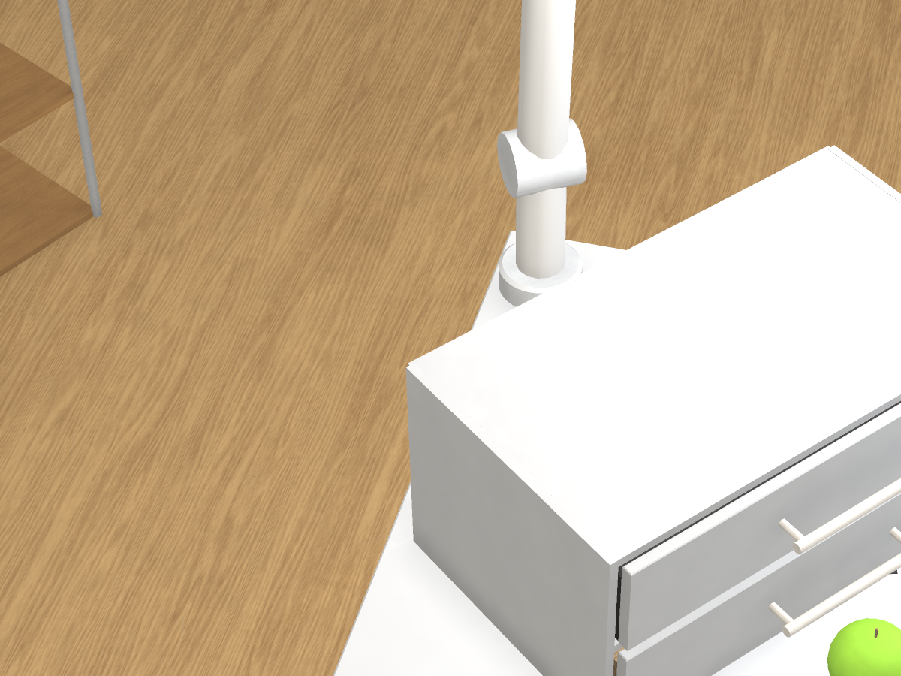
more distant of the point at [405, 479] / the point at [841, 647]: point at [405, 479]
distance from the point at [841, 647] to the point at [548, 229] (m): 0.57
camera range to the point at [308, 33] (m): 4.10
